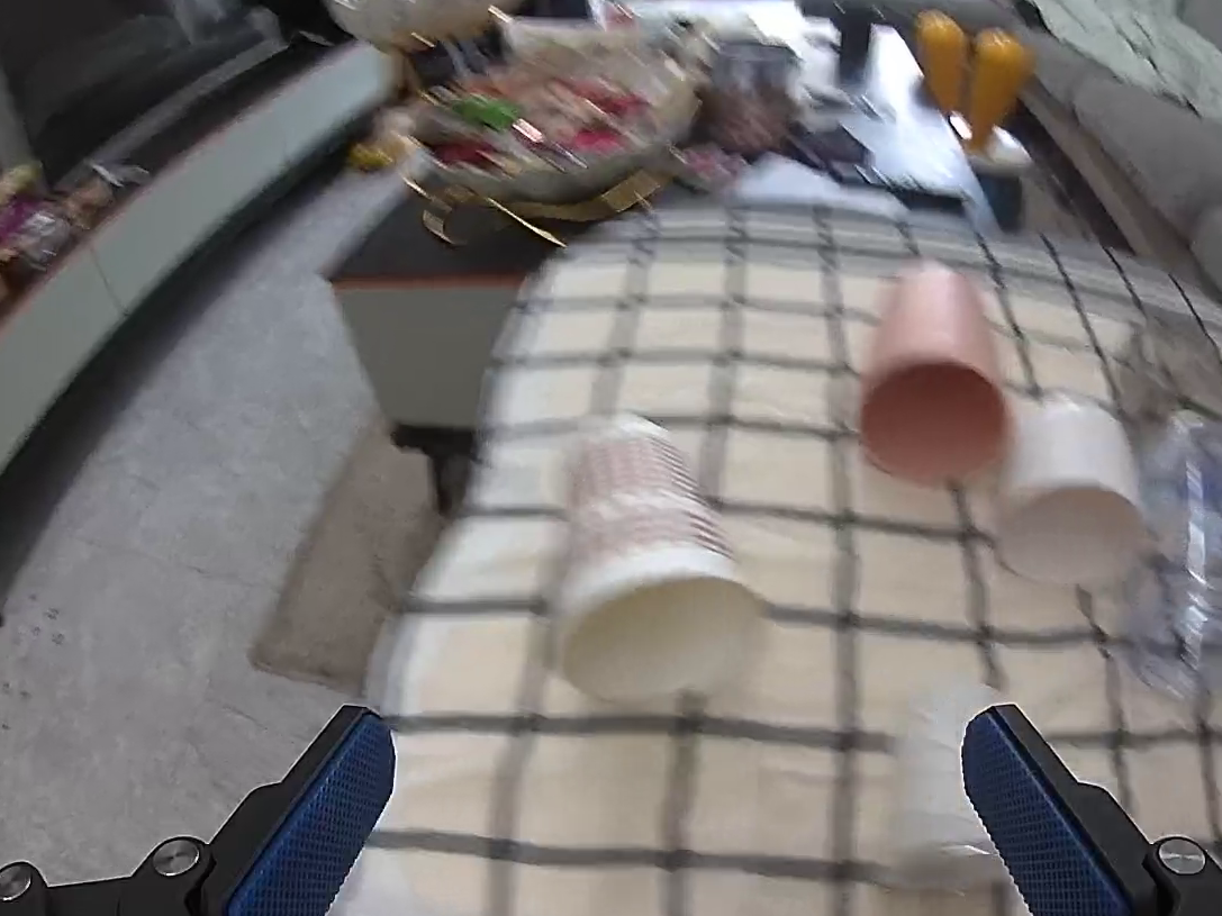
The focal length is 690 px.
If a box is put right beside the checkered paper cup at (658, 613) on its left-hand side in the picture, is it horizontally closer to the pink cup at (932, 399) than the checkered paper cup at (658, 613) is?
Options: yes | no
no
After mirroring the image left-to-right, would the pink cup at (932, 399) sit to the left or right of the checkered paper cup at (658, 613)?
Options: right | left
left
